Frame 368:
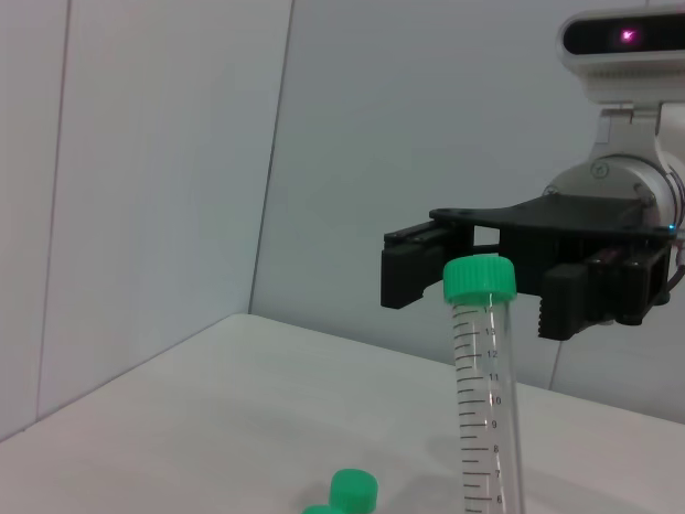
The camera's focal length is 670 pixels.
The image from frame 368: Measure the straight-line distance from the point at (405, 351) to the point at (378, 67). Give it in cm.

34.4

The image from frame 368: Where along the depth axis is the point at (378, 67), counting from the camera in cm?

79.1

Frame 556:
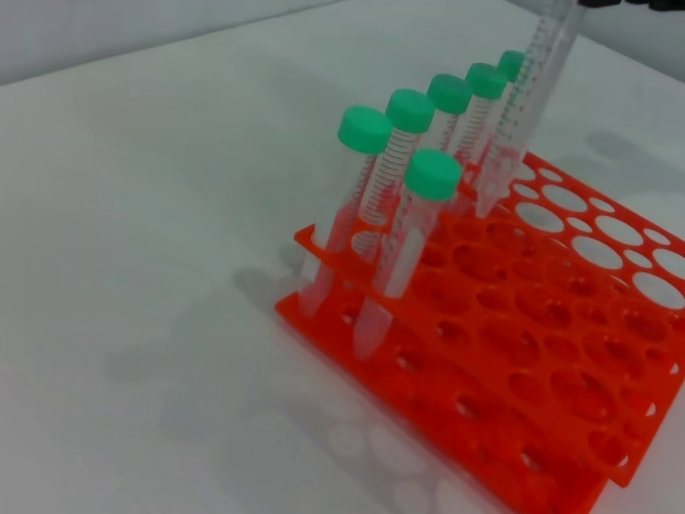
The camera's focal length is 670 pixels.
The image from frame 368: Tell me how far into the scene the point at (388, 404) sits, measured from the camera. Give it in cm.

66.5

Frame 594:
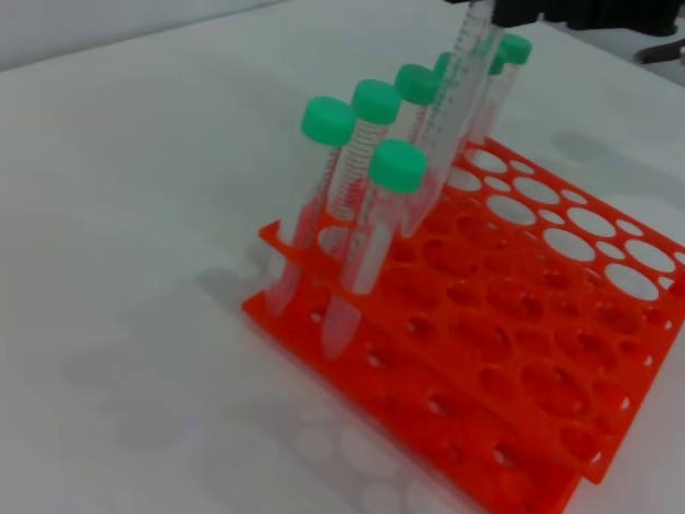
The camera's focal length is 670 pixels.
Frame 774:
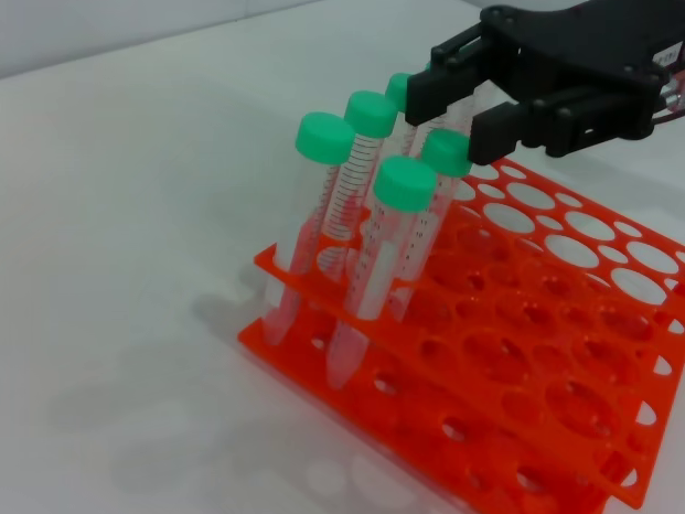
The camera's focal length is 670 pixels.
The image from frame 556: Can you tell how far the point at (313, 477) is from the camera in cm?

27.4

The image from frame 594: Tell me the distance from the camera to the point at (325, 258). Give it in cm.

29.2

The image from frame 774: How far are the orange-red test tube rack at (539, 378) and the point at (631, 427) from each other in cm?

3.7

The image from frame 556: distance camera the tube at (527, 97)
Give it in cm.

34.9

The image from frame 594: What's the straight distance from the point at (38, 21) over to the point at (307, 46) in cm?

23.2

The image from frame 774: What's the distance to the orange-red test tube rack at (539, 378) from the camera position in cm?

26.5

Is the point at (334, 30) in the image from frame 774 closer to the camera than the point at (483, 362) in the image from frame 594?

no

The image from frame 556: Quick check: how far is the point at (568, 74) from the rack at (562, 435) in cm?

58.0

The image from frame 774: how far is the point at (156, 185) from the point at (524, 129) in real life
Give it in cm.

22.7

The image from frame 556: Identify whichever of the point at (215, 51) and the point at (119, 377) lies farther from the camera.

point at (215, 51)

